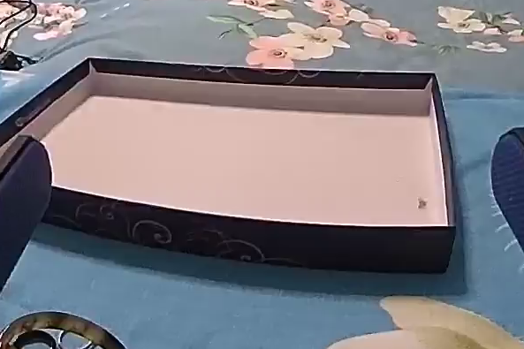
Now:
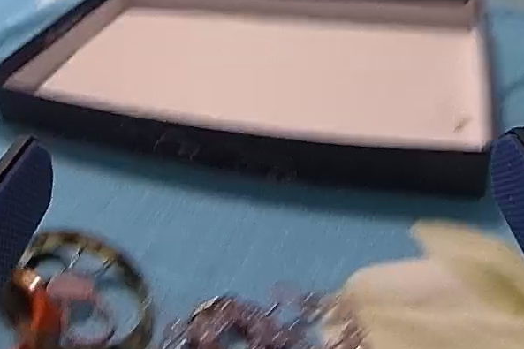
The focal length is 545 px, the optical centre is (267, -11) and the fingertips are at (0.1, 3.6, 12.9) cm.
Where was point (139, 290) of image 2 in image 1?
out of view
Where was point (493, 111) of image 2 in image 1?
[452, 191]
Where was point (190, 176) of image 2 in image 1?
[167, 260]
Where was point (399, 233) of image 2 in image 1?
[372, 308]
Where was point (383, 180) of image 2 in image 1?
[352, 260]
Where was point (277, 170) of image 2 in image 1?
[251, 253]
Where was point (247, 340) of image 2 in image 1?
out of view
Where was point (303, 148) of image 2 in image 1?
[277, 229]
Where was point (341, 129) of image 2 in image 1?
[311, 211]
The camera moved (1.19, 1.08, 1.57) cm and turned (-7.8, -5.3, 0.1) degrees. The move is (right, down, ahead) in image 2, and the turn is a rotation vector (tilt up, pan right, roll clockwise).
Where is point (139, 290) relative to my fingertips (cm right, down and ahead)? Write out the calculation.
Match in image 1: out of view, so can't triangulate
Depth by eye: about 19.8 cm
Right of the camera: about -5.4 cm
Down from the camera: about 12.6 cm
From the fingertips = (right, down, depth) - fingertips = (-5.4, 12.6, 19.8) - (0.1, 3.6, 12.9) = (-5.5, 9.0, 6.9) cm
If I closed now, would that point be between the fingertips? no
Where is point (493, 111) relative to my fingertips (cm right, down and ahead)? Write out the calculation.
Match in image 1: (452, 191)
Lens distortion: too large to triangulate
Depth by eye: about 25.6 cm
Right of the camera: about 11.5 cm
Down from the camera: about 6.3 cm
From the fingertips = (right, down, depth) - fingertips = (11.5, 6.3, 25.6) - (0.1, 3.6, 12.9) = (11.4, 2.7, 12.7) cm
If I closed now, would that point be between the fingertips? no
